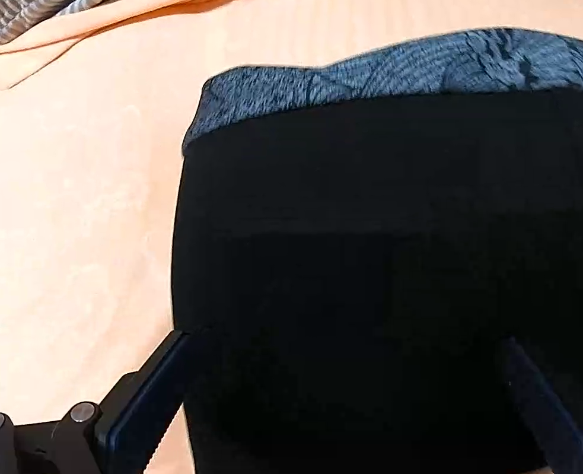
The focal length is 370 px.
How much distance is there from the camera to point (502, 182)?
0.105 m

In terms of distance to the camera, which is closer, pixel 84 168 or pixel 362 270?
pixel 362 270

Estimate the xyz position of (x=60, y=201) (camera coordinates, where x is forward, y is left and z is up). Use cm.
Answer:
(21.0, 15.7, 2.2)

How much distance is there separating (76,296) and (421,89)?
217 mm

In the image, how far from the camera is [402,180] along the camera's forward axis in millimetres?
114

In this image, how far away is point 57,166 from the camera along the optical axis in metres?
0.216

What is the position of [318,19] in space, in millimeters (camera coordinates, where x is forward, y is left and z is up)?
(212, -13, 144)

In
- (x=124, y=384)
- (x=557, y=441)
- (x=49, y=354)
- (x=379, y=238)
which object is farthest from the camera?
(x=49, y=354)

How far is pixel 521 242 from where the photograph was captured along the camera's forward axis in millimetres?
102

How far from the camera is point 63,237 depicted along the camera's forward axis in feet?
0.672

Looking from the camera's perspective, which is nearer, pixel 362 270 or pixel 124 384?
pixel 124 384

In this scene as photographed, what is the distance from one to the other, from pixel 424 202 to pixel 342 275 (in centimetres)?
3.5

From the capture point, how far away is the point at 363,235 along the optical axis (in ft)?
0.378

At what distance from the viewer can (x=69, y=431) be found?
0.061 m

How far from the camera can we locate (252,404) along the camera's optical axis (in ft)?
0.405

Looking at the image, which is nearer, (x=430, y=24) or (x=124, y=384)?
(x=124, y=384)

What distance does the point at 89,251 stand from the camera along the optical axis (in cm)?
20.1

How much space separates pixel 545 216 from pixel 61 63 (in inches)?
13.44

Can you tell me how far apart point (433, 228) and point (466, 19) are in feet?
0.586

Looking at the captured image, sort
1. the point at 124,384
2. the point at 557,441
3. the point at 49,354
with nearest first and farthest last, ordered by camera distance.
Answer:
the point at 557,441 < the point at 124,384 < the point at 49,354

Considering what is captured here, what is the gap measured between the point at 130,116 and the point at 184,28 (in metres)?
0.079

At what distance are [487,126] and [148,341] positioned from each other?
196mm

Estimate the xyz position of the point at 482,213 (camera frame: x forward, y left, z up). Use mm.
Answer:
(106, -61, 7)
